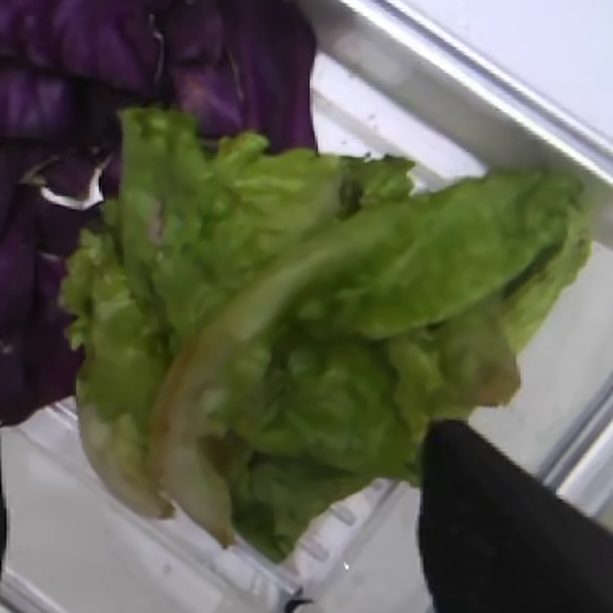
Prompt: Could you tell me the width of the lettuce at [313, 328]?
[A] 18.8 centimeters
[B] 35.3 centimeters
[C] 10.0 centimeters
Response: C

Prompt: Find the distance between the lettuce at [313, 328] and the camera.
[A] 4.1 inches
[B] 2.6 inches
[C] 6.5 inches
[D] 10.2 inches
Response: C

